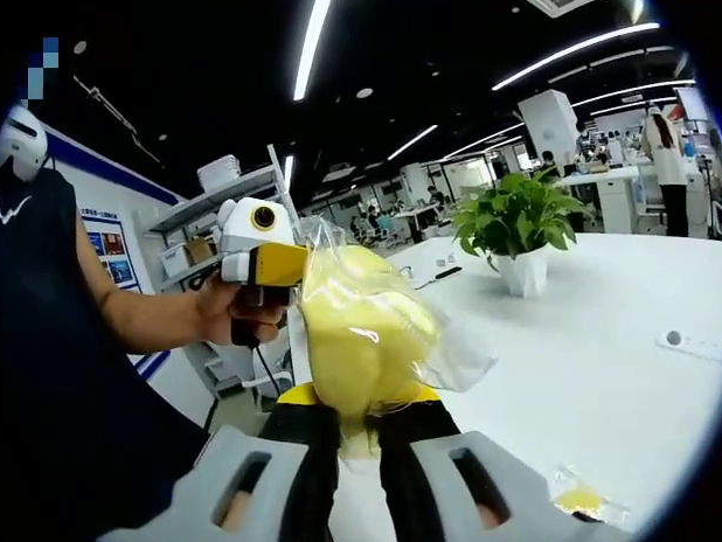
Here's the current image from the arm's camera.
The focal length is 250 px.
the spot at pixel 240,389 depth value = 2.18m
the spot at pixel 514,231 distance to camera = 0.50m
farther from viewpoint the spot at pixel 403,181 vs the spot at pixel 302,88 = the spot at pixel 403,181
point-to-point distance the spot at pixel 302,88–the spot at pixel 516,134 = 4.94m
